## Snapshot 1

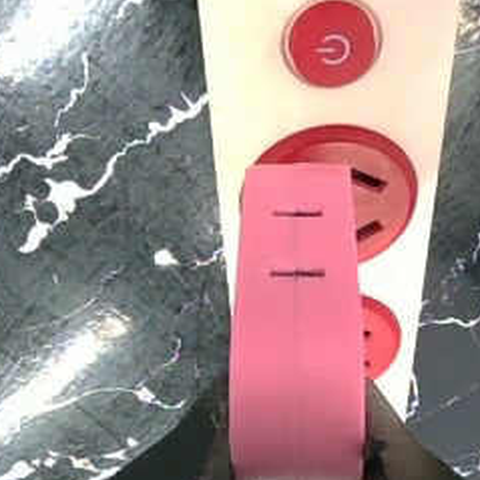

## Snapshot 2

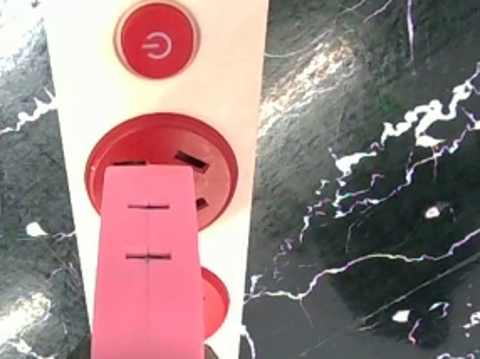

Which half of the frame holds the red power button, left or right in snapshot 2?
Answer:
Left.
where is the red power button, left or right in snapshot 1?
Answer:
Right.
